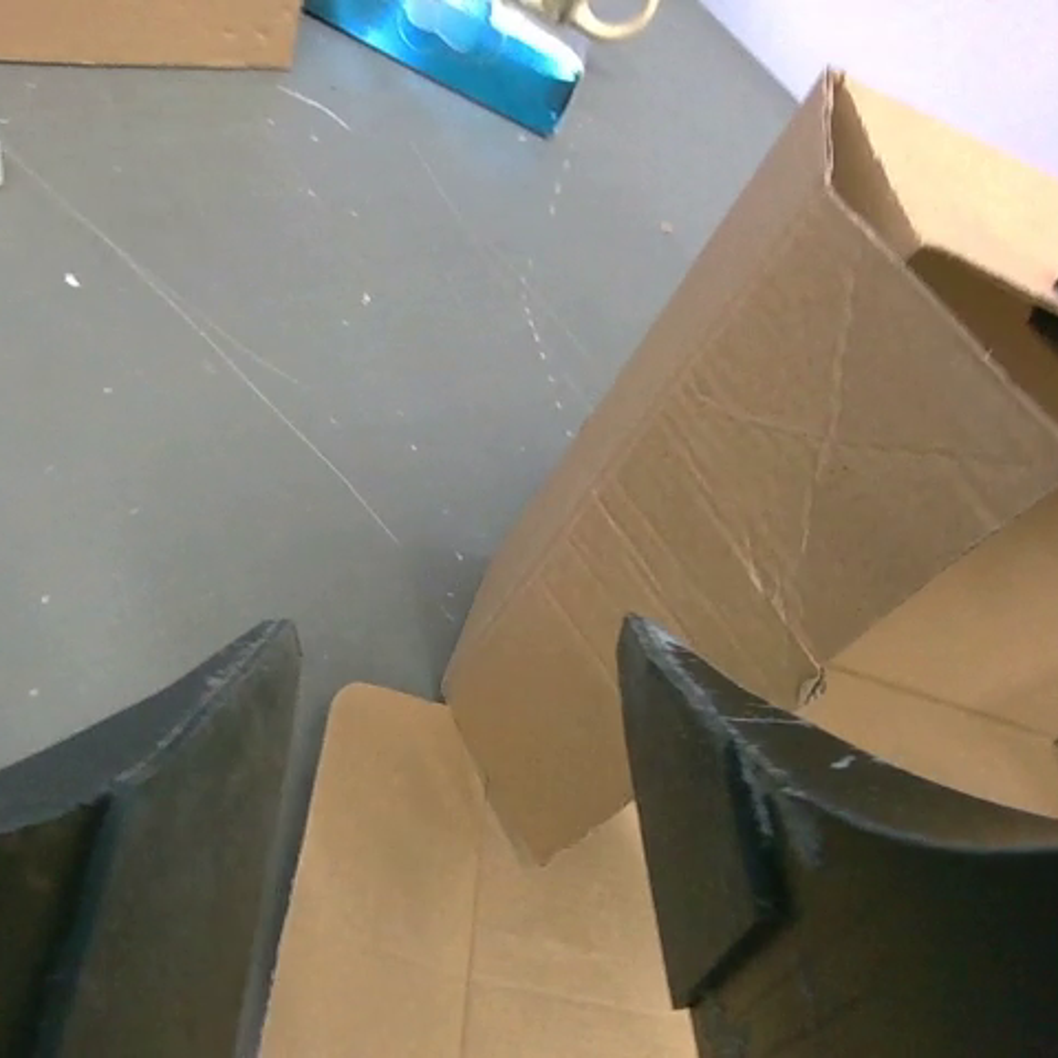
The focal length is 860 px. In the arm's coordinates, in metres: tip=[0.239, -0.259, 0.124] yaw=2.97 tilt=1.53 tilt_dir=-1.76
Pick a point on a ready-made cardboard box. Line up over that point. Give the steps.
Ready-made cardboard box: pixel (206, 34)
Going straight down, the gripper lands at: (314, 833)
Gap right in the image ≈ -0.095 m
Gap up in the image ≈ 0.345 m
Image right, in the arm's axes = (cos(yaw), sin(yaw)) = (cos(2.97), sin(2.97)) = (-0.985, 0.171)
Image up, in the arm's axes = (-sin(yaw), cos(yaw)) = (-0.171, -0.985)
Move = gap right × image right + gap up × image up = -0.095 × (-0.985, 0.171) + 0.345 × (-0.171, -0.985) = (0.035, -0.356) m
Target = tip + move = (0.239, -0.259) + (0.035, -0.356) = (0.274, -0.615) m
Length of the move = √(0.035² + (-0.356)²) = 0.358 m
Lined up before moving (within 0.02 m)? 0.358 ≥ 0.02, so no
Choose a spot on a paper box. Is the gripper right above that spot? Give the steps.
Paper box: pixel (843, 474)
Going straight down, the gripper lands at: (314, 833)
Gap right in the image ≈ 0.054 m
Gap up in the image ≈ 0.021 m
Image right, in the arm's axes = (cos(yaw), sin(yaw)) = (cos(2.97), sin(2.97)) = (-0.985, 0.171)
Image up, in the arm's axes = (-sin(yaw), cos(yaw)) = (-0.171, -0.985)
Move = gap right × image right + gap up × image up = 0.054 × (-0.985, 0.171) + 0.021 × (-0.171, -0.985) = (-0.057, -0.011) m
Target = tip + move = (0.239, -0.259) + (-0.057, -0.011) = (0.182, -0.270) m
Length of the move = √((-0.057)² + (-0.011)²) = 0.058 m
Lined up (within 0.02 m)? 0.058 ≥ 0.02, so no
